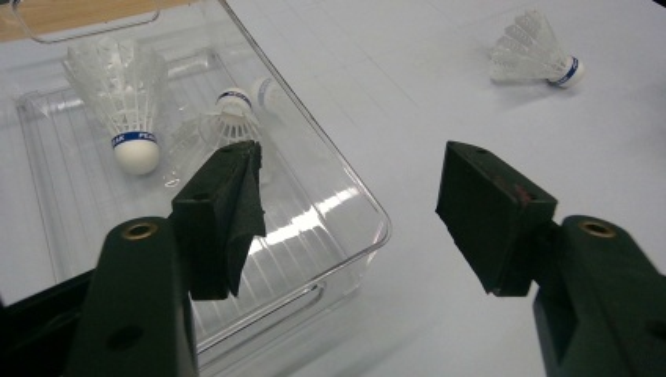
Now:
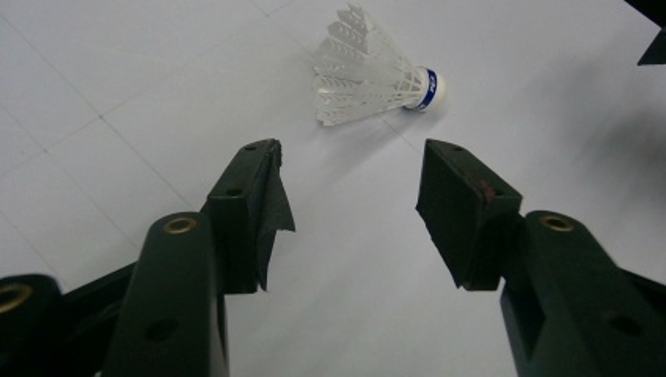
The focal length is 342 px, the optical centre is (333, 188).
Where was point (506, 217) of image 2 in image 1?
on the gripper
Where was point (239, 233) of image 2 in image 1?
on the gripper
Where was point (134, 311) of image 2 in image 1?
on the gripper
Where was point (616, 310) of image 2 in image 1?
on the gripper
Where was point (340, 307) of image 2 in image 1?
[477, 335]
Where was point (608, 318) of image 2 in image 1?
on the gripper
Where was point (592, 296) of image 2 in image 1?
on the gripper
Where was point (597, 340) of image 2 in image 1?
on the gripper
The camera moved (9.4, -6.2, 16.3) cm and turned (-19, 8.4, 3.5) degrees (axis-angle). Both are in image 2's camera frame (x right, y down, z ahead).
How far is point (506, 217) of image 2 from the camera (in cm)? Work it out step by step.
In image 1: it moves with the camera, so can't triangulate
Estimated depth ~ 8.1 cm
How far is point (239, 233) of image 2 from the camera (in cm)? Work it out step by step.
In image 1: it moves with the camera, so can't triangulate
Estimated depth ~ 8.2 cm
